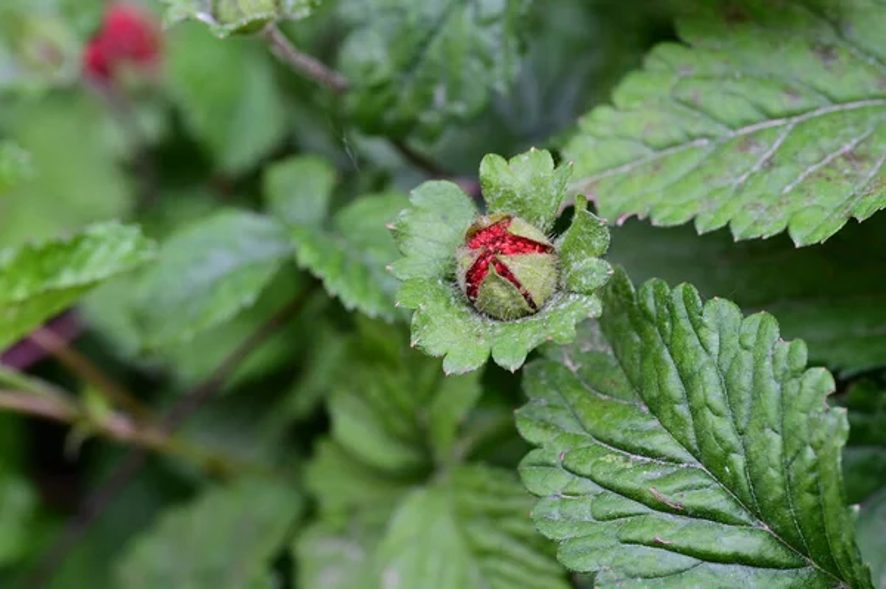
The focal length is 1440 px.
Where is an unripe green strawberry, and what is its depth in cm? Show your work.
Location: (507, 267)
Edges: (480, 217), (532, 313)
Apparent size = sqrt((532 - 480)^2 + (313 - 217)^2) = 109 px
Physical size: about 1.2 cm
Depth = focal length * physical size / apparent size = 1440 * 1.2 / 109 = 15.9 cm
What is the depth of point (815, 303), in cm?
18.5
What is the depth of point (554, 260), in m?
0.160
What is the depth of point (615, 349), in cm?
16.6
